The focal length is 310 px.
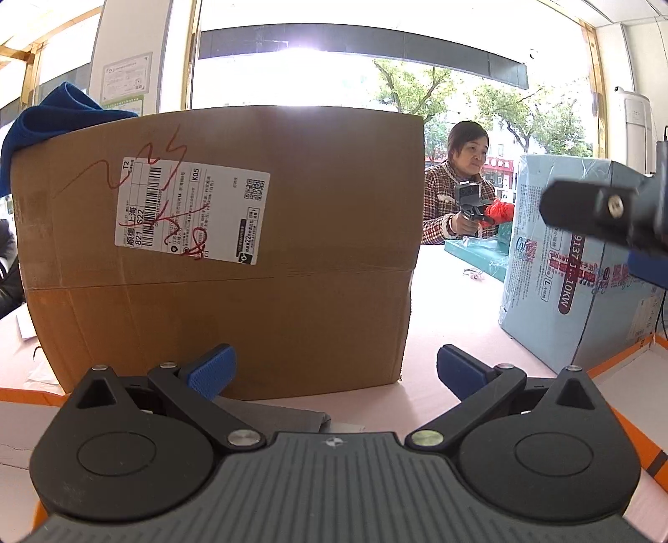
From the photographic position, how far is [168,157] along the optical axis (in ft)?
0.700

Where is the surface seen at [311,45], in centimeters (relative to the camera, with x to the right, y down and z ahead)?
(-25.1, -248.4, 276.7)

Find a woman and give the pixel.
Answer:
(440, 191)

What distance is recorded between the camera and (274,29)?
102.85 inches

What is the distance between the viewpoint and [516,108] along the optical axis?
10.626 feet

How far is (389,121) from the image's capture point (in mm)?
246

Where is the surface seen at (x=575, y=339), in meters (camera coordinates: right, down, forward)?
(0.304, 0.086, 0.302)

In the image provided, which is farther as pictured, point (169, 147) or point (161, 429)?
point (169, 147)

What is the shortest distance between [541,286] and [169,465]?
0.435 m

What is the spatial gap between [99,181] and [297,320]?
8.71 inches

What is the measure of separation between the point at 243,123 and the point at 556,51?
4084 millimetres

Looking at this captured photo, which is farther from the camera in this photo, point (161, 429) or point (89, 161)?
point (89, 161)

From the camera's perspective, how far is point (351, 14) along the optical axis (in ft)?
8.403

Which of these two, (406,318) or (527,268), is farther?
(527,268)

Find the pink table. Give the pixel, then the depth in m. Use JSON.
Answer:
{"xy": [439, 326], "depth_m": 0.506}

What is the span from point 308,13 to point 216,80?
1.290 m

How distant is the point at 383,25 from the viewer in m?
2.752

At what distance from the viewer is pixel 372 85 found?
3.130 metres

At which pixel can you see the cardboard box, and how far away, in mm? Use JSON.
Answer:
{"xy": [234, 251], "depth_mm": 250}

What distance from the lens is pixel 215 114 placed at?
0.212 metres
